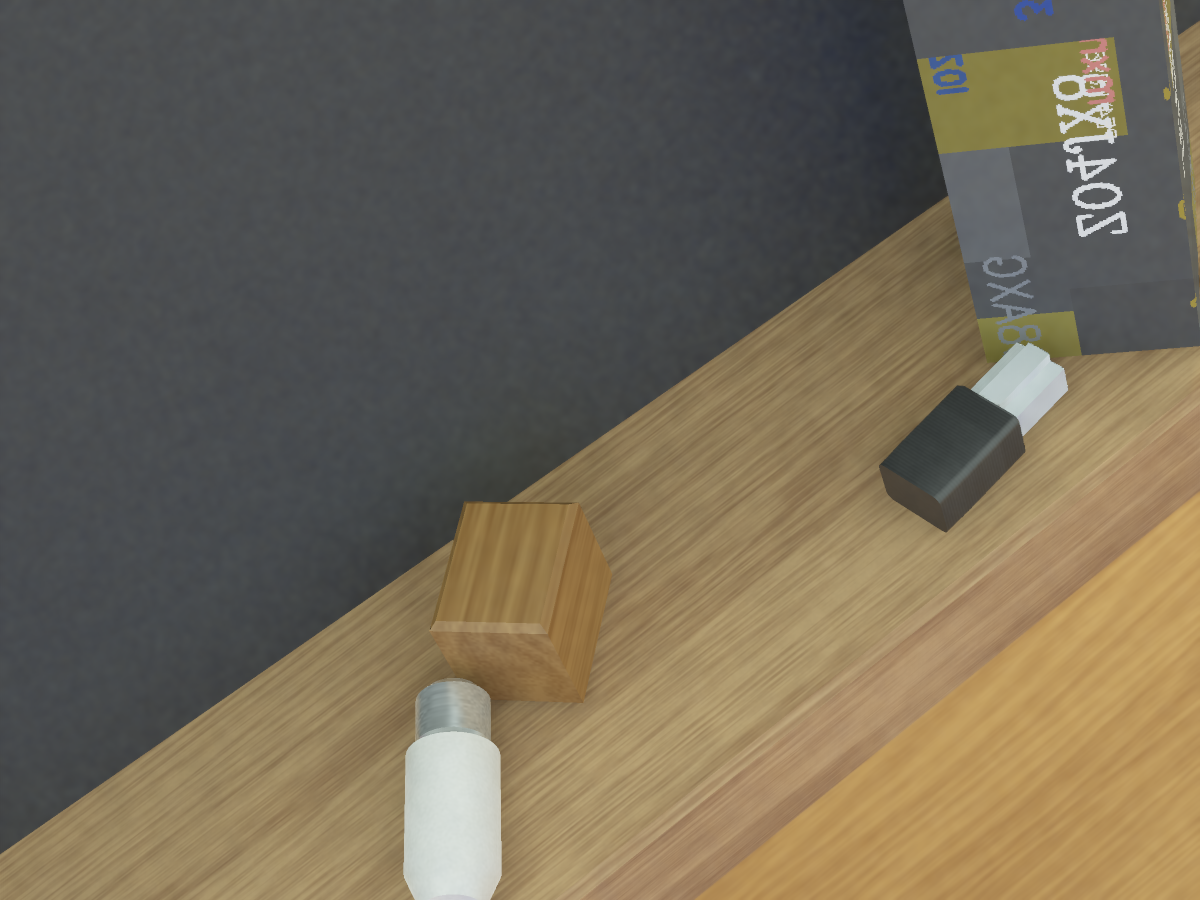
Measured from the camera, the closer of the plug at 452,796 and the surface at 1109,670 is the plug at 452,796.
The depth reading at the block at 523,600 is 454 millimeters.
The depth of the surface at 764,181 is 488 millimeters.
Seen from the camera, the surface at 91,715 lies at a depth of 476 millimeters.
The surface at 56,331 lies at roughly 416 millimeters from the camera.
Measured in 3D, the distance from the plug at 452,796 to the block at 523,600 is 38 millimeters.
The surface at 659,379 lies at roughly 507 millimeters from the camera.
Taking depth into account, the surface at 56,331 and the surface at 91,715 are 93 millimeters apart.
